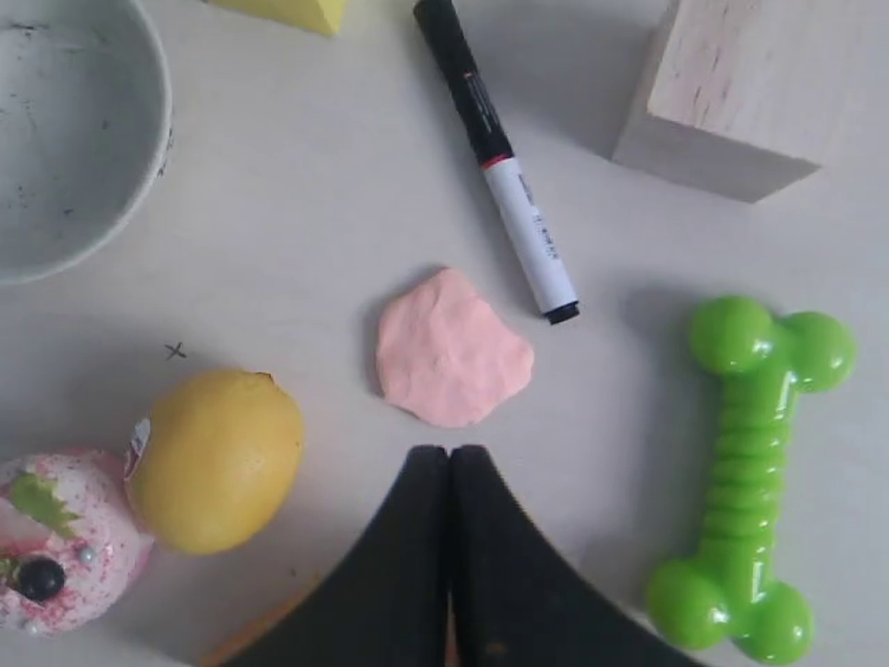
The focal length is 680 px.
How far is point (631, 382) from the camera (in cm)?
28.4
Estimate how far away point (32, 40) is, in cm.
29.5
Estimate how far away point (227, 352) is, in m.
0.30
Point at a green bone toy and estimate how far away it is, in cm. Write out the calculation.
Pixel: (711, 596)
Endpoints: (726, 636), (778, 319)
Size in pixels = sqrt((778 - 726)^2 + (636 - 319)^2) = 321 px
Actual size: about 11.7 cm
Depth = focal length * actual size / size in pixels = 680 * 11.7 / 321 = 24.8 cm
